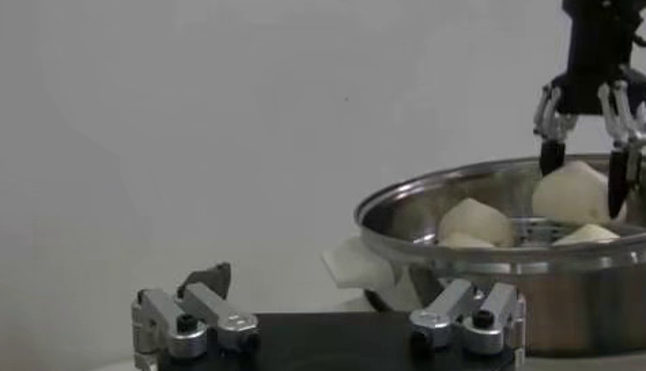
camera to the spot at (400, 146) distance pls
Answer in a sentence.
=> I'd estimate 70.3 centimeters.
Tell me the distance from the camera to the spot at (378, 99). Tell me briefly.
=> 68.3 centimeters, roughly.
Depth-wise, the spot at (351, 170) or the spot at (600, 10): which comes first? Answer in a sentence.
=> It's the spot at (600, 10).
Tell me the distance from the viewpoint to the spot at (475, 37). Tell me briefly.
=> Around 69.3 centimeters.
